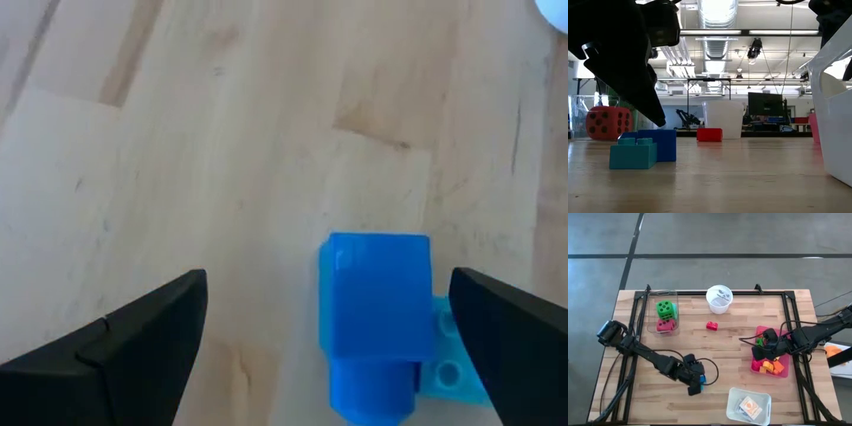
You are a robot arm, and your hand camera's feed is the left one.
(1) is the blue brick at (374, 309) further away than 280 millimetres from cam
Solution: No
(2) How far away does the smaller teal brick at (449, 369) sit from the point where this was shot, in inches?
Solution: ~5 inches
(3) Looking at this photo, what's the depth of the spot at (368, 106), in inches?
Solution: ~7 inches
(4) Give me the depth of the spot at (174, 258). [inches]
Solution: ~6 inches
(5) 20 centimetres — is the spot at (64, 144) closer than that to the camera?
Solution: Yes
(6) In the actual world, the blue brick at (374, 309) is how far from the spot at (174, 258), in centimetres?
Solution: ~8 centimetres
